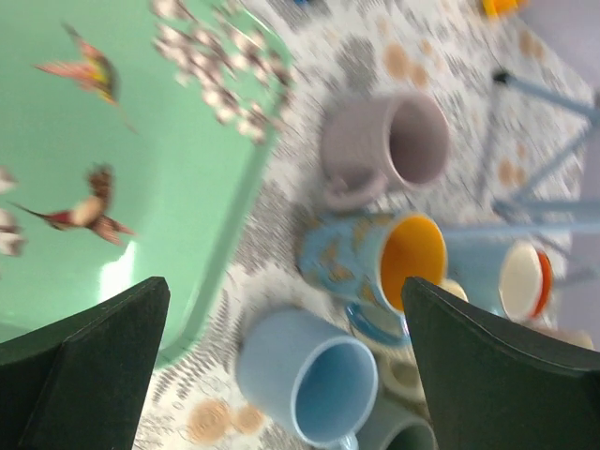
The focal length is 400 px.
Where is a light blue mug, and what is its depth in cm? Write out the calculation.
Position in the image: (312, 403)
Edge pixels: (243, 342), (371, 412)
Apparent size = √((371 - 243)² + (412 - 342)²) = 146 px
True size ≈ 12.8 cm
Distance from the camera = focal length × true size / apparent size = 400 × 12.8 / 146 = 35.1 cm
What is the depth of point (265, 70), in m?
0.37
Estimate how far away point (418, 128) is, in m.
0.41
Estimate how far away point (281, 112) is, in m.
0.38
